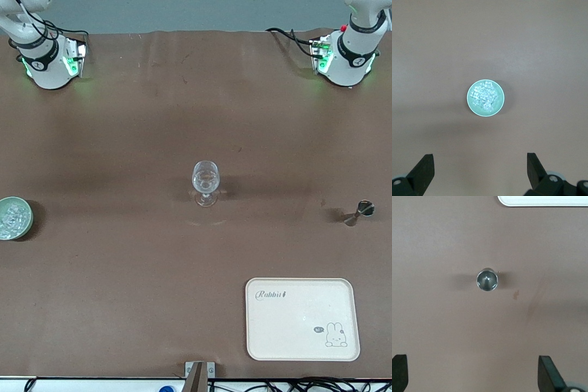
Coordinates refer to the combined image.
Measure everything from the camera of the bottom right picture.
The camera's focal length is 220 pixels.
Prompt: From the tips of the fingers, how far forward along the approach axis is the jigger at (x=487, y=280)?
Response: 0.346m

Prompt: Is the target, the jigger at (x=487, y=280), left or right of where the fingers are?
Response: Right

